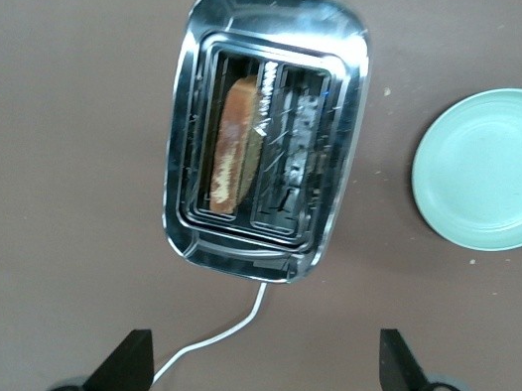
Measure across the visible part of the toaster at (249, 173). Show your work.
Real span ≈ 15.5 cm
Opposite edges: (166, 164), (346, 185)
Span in the image = √((346 - 166)² + (185 - 164)²) = 181 px
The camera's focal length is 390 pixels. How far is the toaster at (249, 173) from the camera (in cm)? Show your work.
Distance = focal length · real span / span in the image = 390 · 15.5 / 181 = 33.4 cm
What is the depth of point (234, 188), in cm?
28.9
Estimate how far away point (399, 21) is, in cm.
44.9
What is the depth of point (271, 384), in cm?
60.2
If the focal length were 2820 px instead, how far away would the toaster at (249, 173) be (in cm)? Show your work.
Distance = focal length · real span / span in the image = 2820 · 15.5 / 181 = 241.5 cm
